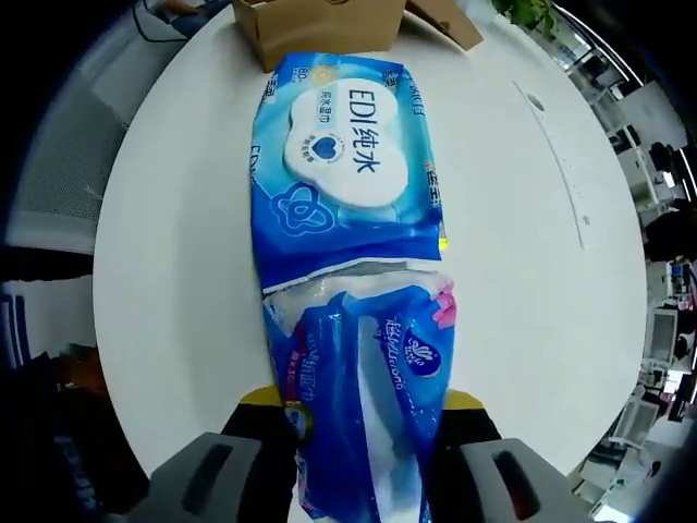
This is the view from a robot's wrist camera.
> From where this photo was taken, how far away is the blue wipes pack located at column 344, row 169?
11.5cm.
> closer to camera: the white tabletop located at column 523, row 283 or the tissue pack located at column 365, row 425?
The tissue pack.
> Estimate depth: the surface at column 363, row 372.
6.9cm.
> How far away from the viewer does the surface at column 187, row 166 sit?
13.5cm.
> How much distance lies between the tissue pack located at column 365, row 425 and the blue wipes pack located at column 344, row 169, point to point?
11.8cm.
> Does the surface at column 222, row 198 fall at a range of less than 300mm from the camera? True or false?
True.
